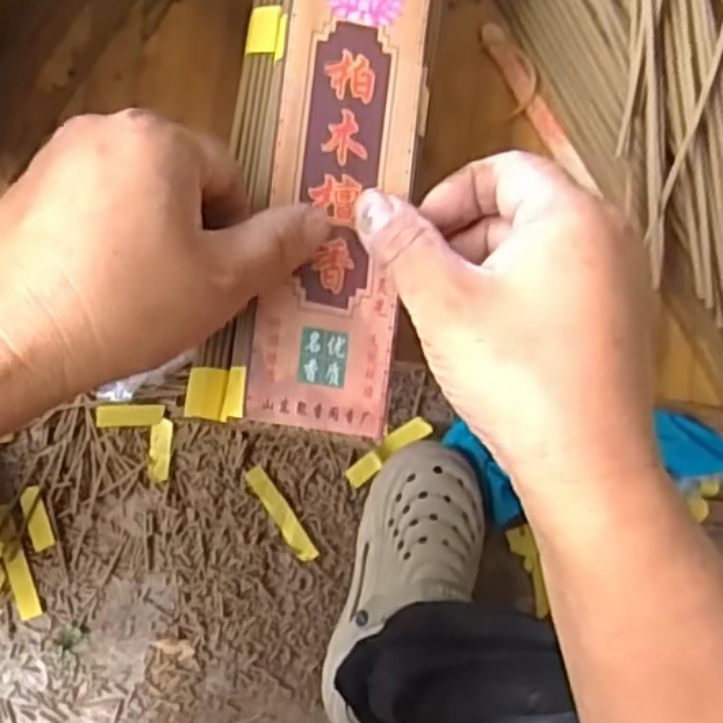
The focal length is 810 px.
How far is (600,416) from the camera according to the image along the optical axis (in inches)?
11.35

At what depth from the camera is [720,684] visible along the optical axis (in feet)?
0.946

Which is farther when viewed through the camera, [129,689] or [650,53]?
[129,689]

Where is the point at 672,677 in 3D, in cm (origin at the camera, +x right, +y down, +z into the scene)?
(9.7, 10.6, 28.9)

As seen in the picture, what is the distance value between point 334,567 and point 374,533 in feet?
0.193

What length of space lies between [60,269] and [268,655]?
2.065ft

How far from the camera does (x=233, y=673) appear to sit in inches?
30.20

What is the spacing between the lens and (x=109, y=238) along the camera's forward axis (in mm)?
248

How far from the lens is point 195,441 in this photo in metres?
0.783

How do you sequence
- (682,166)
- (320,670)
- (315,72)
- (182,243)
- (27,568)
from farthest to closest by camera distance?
(320,670), (27,568), (682,166), (315,72), (182,243)

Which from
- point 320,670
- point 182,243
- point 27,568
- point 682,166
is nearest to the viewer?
point 182,243

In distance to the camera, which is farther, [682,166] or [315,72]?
[682,166]

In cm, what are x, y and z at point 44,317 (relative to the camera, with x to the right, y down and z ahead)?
(-9.7, -1.3, 23.5)

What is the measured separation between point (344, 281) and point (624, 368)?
107 mm

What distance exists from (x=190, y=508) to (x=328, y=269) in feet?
1.641

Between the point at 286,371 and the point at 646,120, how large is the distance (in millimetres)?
238

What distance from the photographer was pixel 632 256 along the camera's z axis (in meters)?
0.312

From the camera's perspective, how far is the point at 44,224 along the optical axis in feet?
0.815

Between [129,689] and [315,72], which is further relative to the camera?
[129,689]

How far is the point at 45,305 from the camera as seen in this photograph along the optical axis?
0.772 ft

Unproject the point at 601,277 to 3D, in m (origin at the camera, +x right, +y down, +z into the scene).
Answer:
(0.075, -0.026, 0.300)

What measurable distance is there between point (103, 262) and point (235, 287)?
5.0 cm

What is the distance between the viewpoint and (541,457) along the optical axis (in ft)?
0.945
